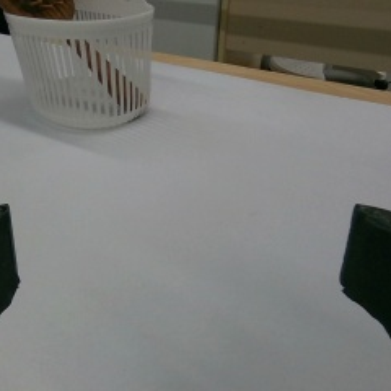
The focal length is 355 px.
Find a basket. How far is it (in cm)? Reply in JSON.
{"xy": [82, 69], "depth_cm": 29.1}
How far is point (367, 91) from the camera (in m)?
0.426
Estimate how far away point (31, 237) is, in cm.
22.5
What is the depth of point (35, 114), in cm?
36.4
